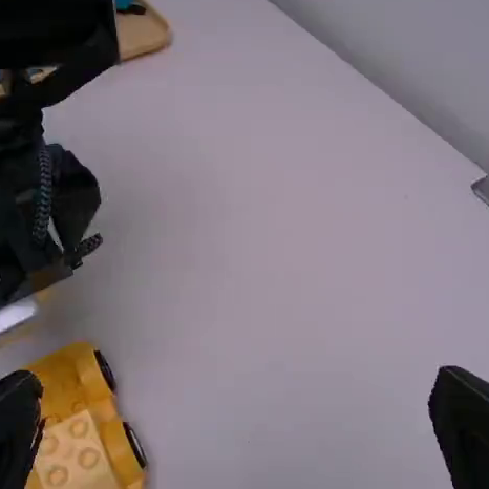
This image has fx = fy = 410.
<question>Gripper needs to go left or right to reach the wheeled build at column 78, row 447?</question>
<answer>left</answer>
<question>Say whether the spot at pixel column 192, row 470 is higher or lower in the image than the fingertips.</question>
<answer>lower</answer>
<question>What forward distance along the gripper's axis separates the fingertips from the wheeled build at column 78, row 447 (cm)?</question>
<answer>roughly 7.1 cm</answer>
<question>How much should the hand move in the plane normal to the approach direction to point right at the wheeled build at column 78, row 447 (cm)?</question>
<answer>left 8.1 cm / down 11.3 cm</answer>
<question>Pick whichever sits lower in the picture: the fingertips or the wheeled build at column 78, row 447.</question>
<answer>the wheeled build at column 78, row 447</answer>
